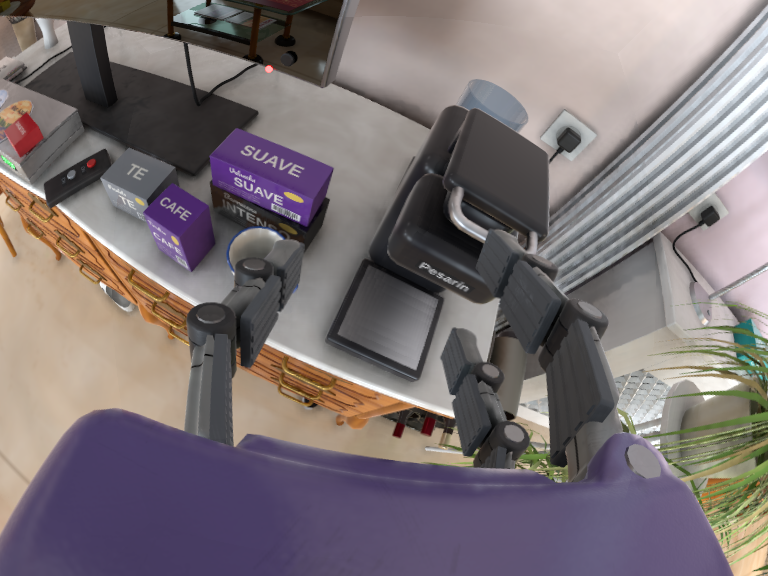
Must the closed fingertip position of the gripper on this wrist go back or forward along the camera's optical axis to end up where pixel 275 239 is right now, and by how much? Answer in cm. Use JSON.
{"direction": "forward", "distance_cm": 22.7}

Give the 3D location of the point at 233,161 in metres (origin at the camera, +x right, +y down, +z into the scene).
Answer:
(-0.161, -0.135, 0.329)

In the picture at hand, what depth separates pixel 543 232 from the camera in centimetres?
21.7

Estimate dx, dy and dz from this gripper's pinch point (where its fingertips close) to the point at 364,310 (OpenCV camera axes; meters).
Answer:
(-0.023, 0.022, 0.257)

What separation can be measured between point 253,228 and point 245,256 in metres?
0.045

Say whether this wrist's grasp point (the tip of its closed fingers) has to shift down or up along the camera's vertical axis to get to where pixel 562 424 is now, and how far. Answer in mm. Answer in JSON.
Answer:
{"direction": "down", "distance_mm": 25}

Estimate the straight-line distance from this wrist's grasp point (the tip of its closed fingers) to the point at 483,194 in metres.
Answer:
0.111

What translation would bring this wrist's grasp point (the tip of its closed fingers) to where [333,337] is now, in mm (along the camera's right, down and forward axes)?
(-56, 51, 232)

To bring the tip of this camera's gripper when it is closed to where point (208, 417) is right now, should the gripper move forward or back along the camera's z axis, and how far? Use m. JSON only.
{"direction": "back", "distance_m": 0.085}

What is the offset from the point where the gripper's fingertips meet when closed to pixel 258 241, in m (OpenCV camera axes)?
(-0.145, -0.058, 0.233)

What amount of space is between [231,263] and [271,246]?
57 millimetres

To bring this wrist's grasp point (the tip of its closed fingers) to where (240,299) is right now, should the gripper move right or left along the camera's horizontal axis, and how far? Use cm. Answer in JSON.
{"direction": "left", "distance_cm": 4.6}

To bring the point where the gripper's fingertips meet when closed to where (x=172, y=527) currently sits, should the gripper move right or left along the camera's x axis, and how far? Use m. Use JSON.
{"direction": "left", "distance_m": 0.017}

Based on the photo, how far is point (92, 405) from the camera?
0.827m

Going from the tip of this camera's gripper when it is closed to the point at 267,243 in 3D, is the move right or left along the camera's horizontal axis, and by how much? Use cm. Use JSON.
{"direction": "left", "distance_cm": 13.5}

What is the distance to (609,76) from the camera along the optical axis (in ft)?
1.402

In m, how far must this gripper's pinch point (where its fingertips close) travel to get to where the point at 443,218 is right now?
0.135

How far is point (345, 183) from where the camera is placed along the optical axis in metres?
0.505

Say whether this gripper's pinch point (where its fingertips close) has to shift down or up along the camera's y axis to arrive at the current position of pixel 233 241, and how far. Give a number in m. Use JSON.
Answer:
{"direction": "up", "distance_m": 0.054}

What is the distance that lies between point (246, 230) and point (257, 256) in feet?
0.169
